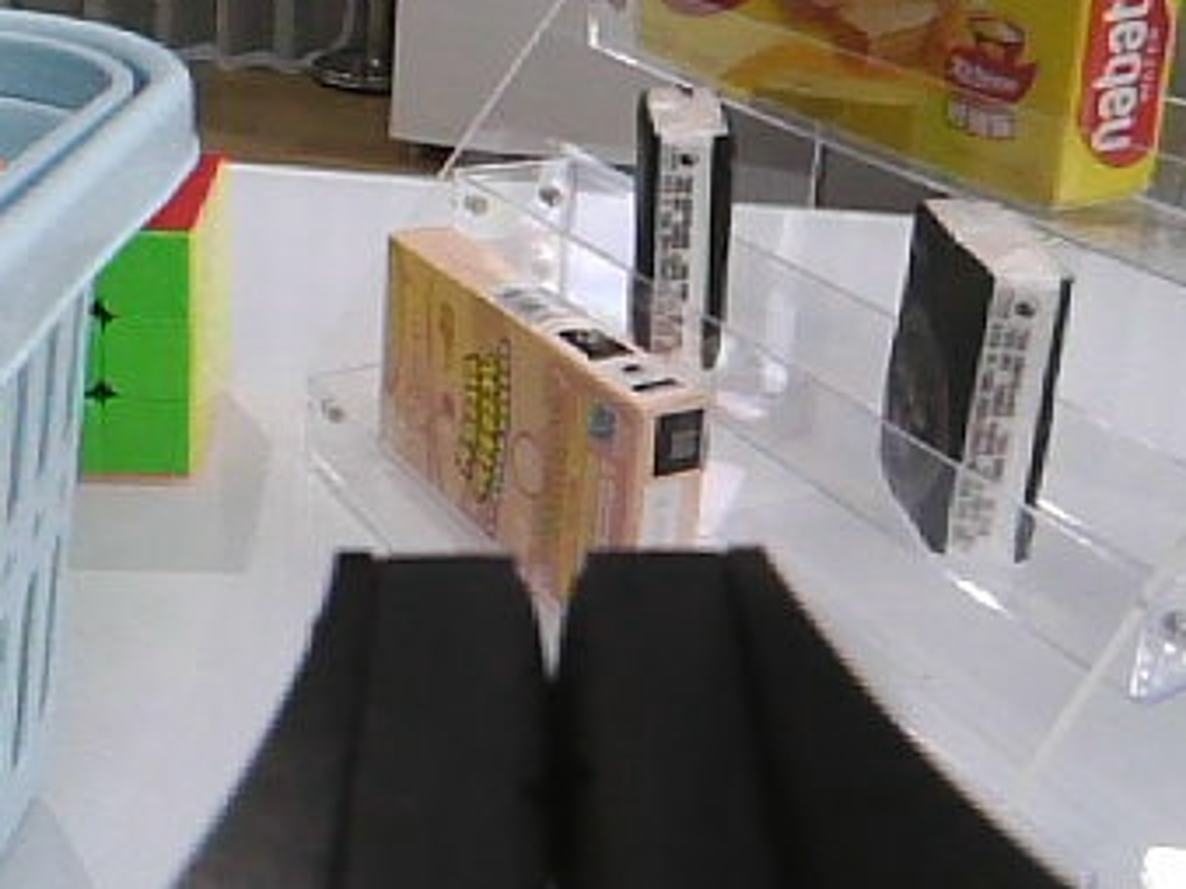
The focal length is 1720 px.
| the small black tissue pack overall length (centimetres) | 8.6 |
